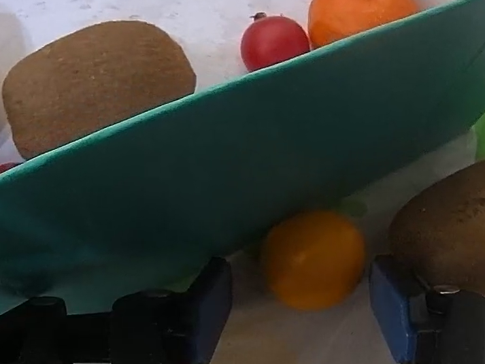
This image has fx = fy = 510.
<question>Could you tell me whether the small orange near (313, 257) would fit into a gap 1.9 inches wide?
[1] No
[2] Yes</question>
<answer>[2] Yes</answer>
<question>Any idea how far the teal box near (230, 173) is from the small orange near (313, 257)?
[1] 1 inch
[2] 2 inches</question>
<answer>[2] 2 inches</answer>
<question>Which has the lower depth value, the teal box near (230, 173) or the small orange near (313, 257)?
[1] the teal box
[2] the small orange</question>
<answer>[1] the teal box</answer>
